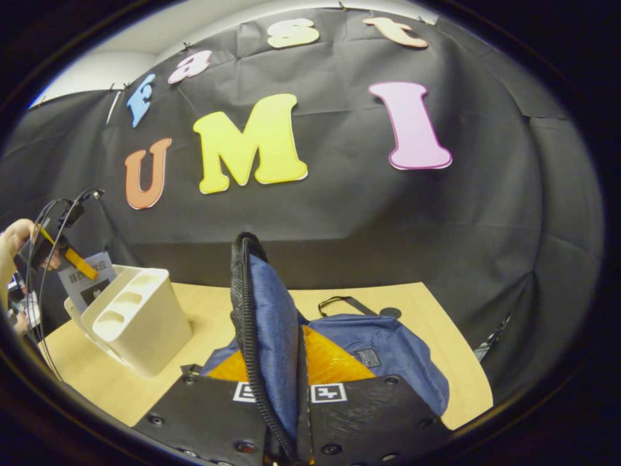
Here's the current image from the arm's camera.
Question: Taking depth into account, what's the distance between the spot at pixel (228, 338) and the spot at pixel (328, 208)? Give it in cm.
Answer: Around 44.8 cm.

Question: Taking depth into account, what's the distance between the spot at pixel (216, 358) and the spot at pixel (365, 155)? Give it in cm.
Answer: Around 63.1 cm.

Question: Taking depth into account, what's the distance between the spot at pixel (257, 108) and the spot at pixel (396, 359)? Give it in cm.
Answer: Around 78.4 cm.

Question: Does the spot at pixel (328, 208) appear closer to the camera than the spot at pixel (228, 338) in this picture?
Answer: No

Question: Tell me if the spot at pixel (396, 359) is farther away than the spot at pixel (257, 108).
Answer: No

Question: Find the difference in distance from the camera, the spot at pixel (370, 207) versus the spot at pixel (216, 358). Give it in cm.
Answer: Approximately 25.6 cm.

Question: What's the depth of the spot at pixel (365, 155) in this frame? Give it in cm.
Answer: It's about 52.5 cm away.

